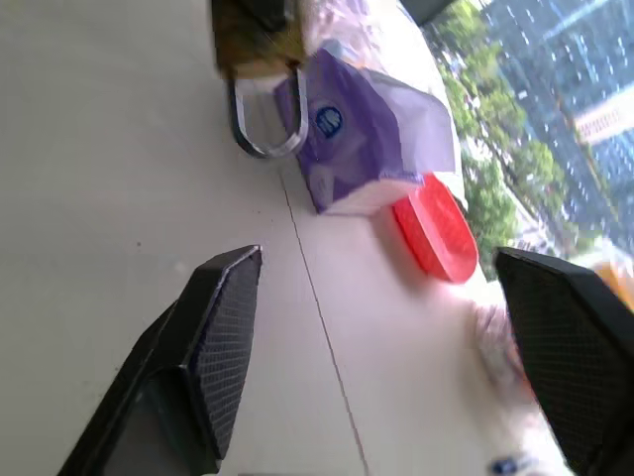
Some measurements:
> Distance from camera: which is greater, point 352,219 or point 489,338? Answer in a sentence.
Out of point 352,219 and point 489,338, the one further from the camera is point 489,338.
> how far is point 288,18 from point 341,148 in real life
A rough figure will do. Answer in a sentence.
A string stretched from point 341,148 to point 288,18 would measure 221 millimeters.
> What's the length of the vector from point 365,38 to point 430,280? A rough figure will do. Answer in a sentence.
The vector from point 365,38 to point 430,280 has a length of 300 millimeters.
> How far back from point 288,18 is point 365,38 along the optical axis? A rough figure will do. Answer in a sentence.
Behind point 288,18, at a greater camera distance, sits point 365,38, by 242 millimeters.
